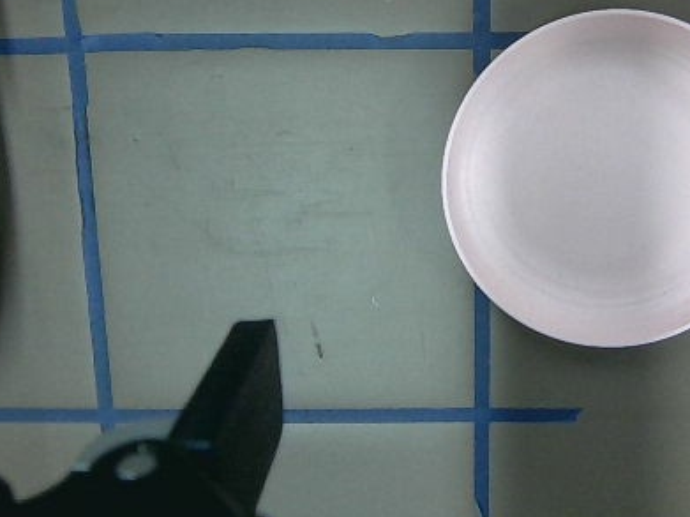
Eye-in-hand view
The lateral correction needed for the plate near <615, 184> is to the right.
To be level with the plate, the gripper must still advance 33.3 centimetres.
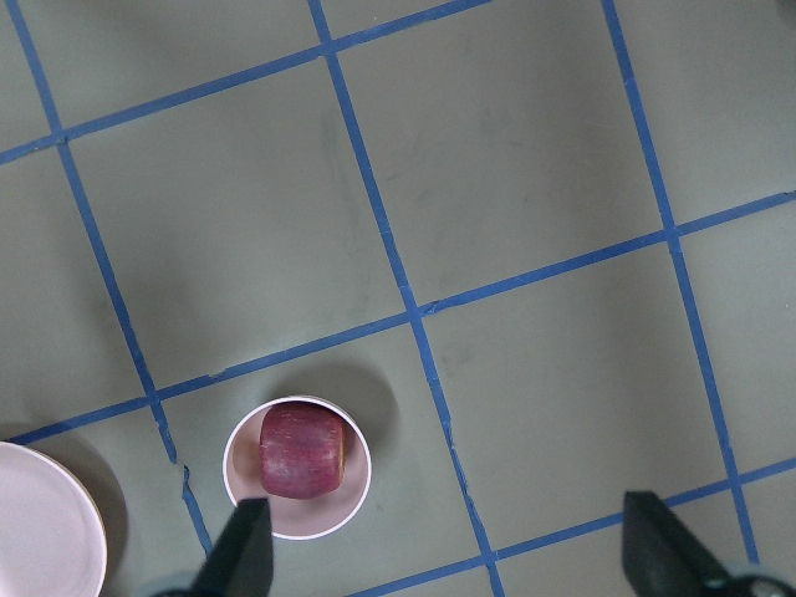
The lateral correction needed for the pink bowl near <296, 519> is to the left.
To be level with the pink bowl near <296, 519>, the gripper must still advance 31.3 centimetres.
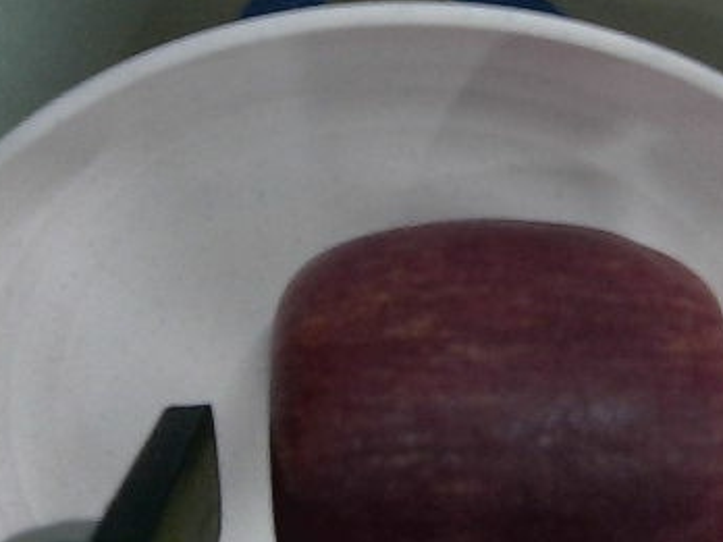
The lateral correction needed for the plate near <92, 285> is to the left.
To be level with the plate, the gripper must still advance 2.0 centimetres.
